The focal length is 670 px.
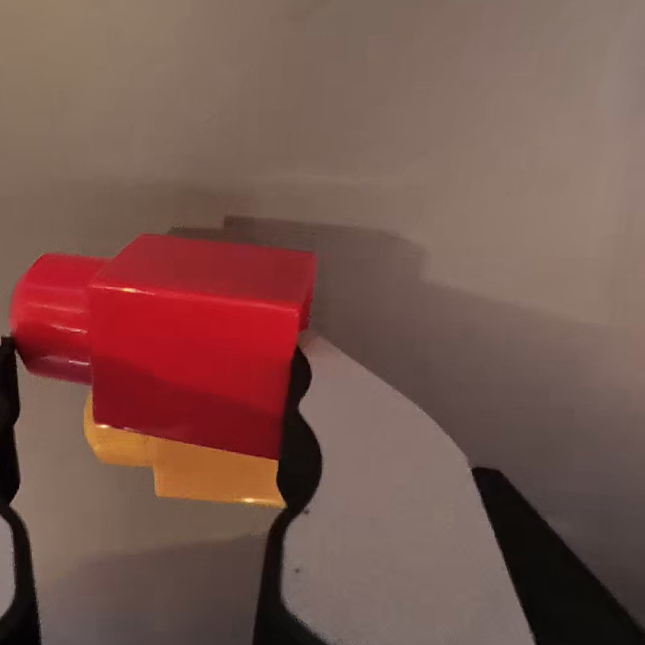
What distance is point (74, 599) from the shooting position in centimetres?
22.8

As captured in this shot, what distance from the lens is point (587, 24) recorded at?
160mm

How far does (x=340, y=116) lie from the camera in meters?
0.166

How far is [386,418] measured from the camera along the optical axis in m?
0.105

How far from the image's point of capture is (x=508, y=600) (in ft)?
0.254

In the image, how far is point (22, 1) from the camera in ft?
0.504

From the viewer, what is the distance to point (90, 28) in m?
0.157

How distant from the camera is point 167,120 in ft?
0.541
